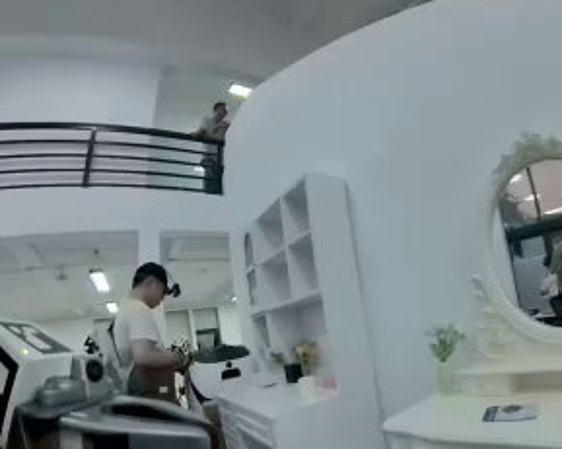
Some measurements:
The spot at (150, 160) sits 395.5 cm from the camera.
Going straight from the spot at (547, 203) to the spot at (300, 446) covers 141.2 cm.
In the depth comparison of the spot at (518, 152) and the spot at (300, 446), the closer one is the spot at (518, 152).
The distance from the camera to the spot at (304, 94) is 240.9 cm.
